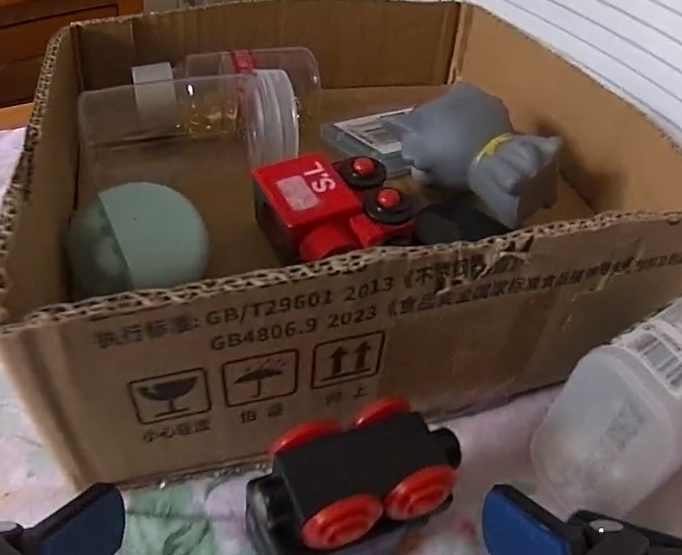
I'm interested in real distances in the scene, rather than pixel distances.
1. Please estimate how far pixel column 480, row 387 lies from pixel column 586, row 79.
17.3cm
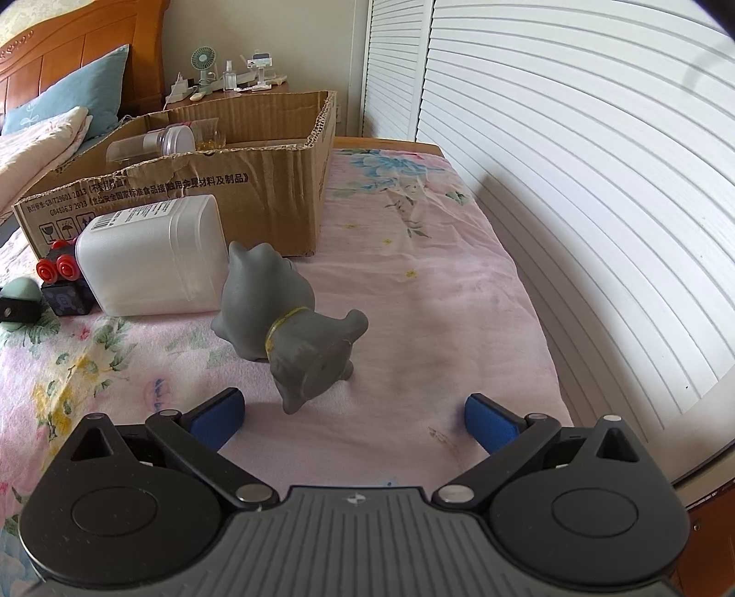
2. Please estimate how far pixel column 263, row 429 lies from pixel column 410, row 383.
7.1cm
